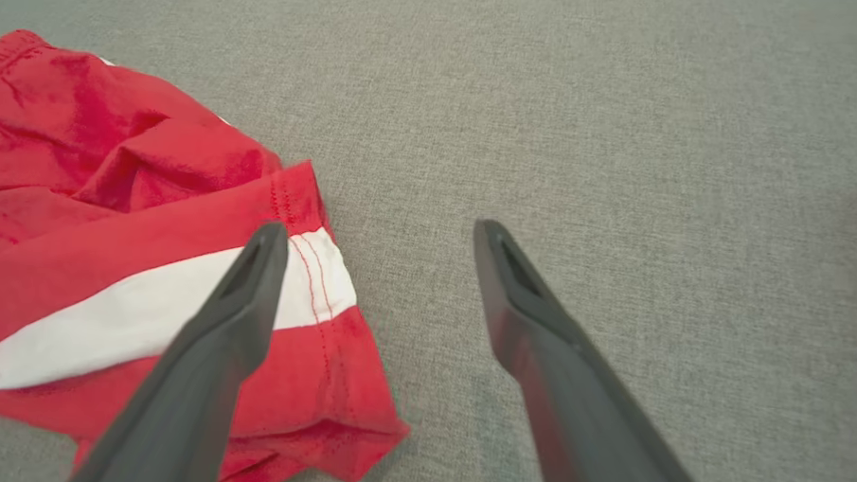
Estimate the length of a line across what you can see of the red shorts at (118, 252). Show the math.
Actual size ≈ 16.8 cm
Endpoints: (55, 431), (177, 88)
Apparent size = √((177 − 55)² + (431 − 88)²) = 364 px
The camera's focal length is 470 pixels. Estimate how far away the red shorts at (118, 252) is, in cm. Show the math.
Depth = focal length × actual size / apparent size = 470 × 16.8 / 364 = 21.7 cm
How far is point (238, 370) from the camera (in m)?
0.081
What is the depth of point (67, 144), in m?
0.231
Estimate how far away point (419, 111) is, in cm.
26.2
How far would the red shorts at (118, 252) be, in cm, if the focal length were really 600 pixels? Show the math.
Depth = focal length × actual size / apparent size = 600 × 16.8 / 364 = 27.7 cm
